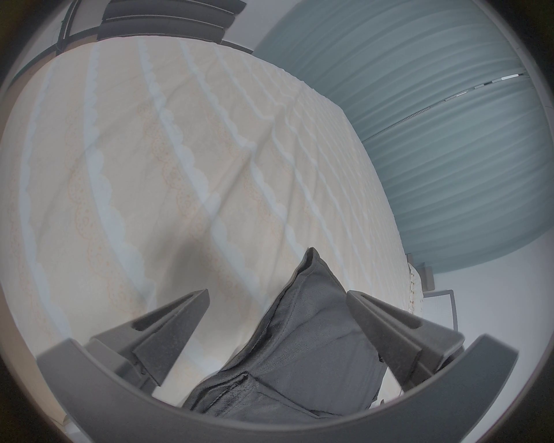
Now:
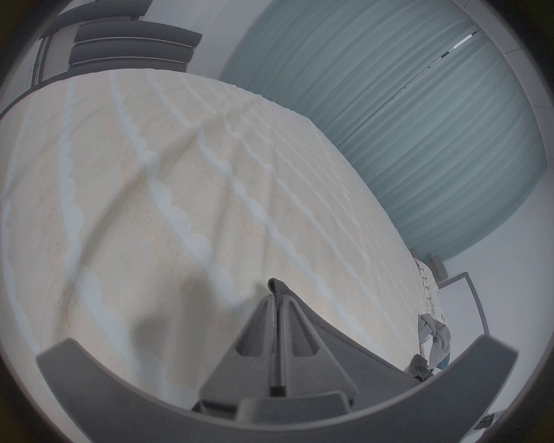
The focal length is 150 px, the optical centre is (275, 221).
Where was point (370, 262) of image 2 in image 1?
[370, 250]
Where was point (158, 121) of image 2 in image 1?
[239, 107]
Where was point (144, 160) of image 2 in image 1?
[242, 144]
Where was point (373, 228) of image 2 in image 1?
[377, 225]
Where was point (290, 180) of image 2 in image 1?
[326, 174]
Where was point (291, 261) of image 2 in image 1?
[323, 232]
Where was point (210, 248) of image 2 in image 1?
[286, 214]
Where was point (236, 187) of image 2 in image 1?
[296, 175]
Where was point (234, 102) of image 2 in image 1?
[286, 91]
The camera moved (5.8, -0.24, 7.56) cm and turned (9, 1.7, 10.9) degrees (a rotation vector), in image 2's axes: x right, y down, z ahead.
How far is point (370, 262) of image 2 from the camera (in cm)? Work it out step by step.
Same point in image 1: (370, 250)
Lens distortion: too large to triangulate
Depth ≈ 28.6 cm
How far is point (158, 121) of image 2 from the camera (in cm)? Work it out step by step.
Same point in image 1: (239, 107)
Lens distortion: too large to triangulate
Depth ≈ 13.5 cm
